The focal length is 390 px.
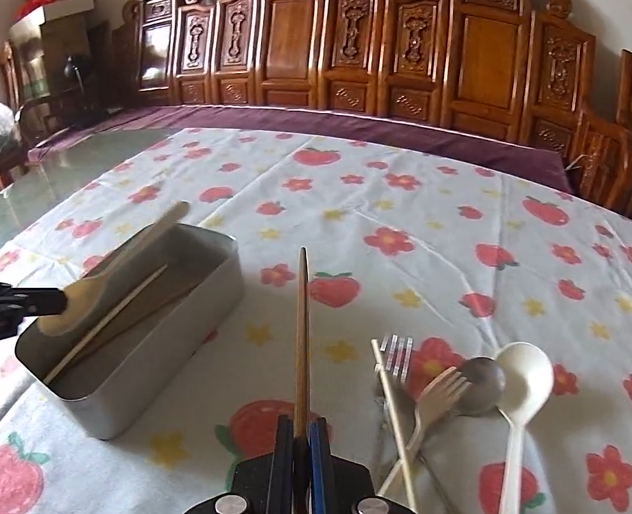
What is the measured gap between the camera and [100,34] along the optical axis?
5.463 feet

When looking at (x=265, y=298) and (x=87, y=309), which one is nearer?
(x=87, y=309)

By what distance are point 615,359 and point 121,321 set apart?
1.618 feet

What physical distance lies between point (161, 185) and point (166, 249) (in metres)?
0.241

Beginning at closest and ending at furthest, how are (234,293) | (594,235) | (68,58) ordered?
(234,293), (594,235), (68,58)

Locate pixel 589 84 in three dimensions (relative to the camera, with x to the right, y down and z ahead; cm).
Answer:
(85.9, -60.2, 94.1)

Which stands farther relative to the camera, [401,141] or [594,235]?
[401,141]

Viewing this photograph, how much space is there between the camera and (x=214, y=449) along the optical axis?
9.50 inches

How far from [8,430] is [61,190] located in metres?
0.556

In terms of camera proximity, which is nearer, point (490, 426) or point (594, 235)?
point (490, 426)

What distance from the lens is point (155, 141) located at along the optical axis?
81.6 cm

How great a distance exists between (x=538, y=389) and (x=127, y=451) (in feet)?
1.029

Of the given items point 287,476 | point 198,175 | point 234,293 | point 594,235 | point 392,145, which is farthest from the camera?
point 392,145

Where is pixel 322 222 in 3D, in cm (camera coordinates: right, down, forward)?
(0.8, -4.3, 48.0)

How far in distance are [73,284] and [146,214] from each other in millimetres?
273

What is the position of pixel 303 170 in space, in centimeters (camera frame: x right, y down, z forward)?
(-1.8, -13.8, 61.1)

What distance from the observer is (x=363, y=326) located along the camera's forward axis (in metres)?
0.337

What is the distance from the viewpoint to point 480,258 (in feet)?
1.384

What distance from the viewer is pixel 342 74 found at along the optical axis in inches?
51.11

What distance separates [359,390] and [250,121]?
1163 mm

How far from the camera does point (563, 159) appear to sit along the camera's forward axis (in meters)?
1.047

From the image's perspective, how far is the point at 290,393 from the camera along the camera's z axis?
28.0 cm

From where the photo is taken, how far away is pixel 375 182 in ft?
1.881
